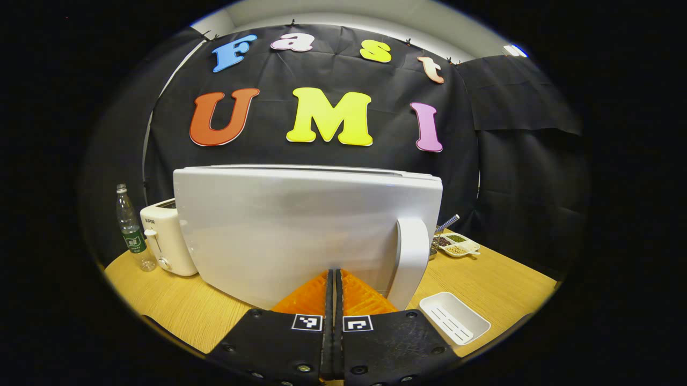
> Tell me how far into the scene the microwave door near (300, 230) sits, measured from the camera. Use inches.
5.3
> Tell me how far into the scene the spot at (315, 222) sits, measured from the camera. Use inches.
5.2
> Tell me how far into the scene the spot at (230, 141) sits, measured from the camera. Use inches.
20.4
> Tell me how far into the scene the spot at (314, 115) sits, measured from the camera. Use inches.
23.5
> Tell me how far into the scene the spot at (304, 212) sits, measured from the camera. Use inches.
5.2
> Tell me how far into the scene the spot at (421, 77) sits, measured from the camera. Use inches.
26.4
